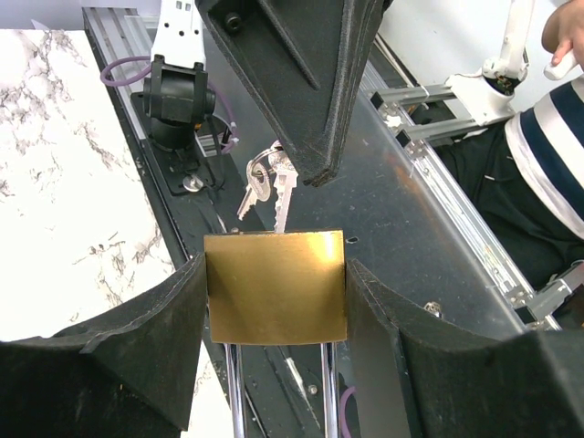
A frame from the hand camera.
How much further from the lens than the spot at (6, 112) is the spot at (370, 179) (inches)? Roughly is fine.

About 8 inches

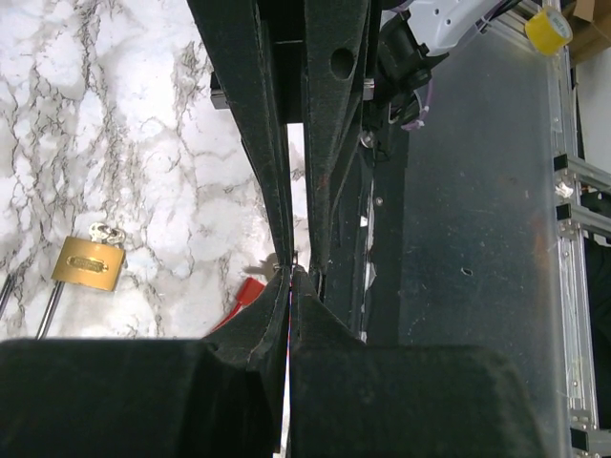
How much further from the lens than the spot at (418, 30) is the spot at (586, 319) (inches)? Roughly is fine.

About 11 inches

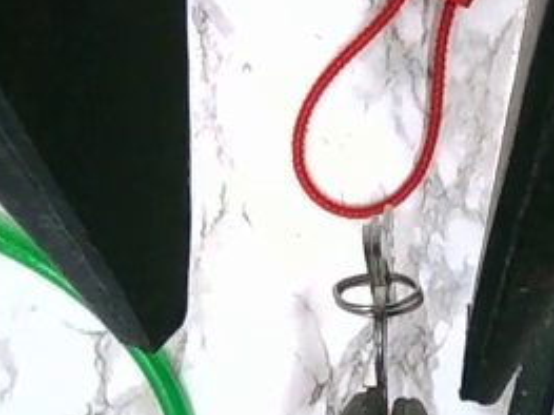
How much further from the lens than the spot at (83, 167) is the spot at (500, 108) (inches)? Roughly is fine.

About 11 inches

